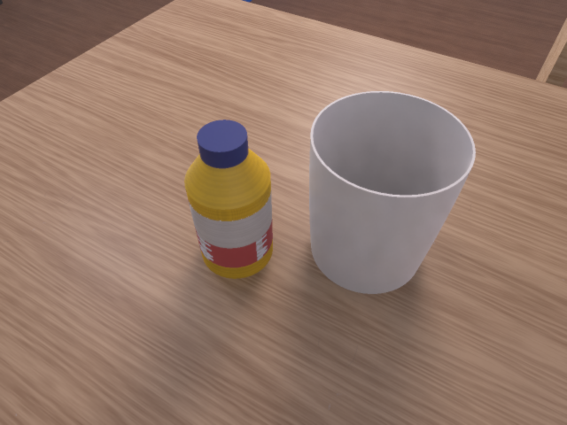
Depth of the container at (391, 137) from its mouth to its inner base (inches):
4.2
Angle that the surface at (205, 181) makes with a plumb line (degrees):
34
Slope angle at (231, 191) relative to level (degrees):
56
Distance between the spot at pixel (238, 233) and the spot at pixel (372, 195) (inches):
3.8
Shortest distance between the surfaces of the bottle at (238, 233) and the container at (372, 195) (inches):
1.0
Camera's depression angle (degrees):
49
